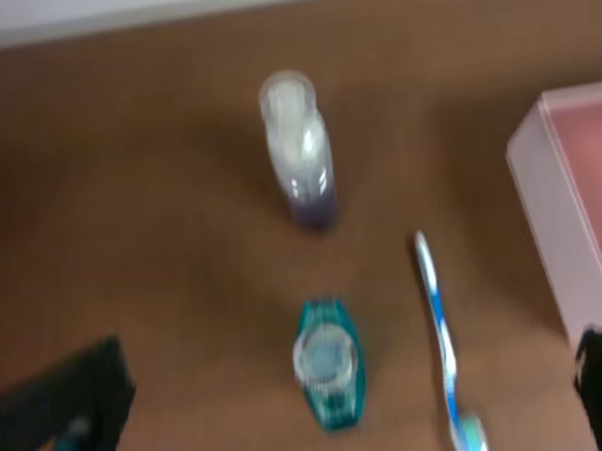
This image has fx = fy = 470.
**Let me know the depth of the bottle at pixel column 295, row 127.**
29.6 cm

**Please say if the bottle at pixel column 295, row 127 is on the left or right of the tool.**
left

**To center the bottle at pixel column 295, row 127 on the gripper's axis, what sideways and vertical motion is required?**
left by 4.0 cm and down by 2.2 cm

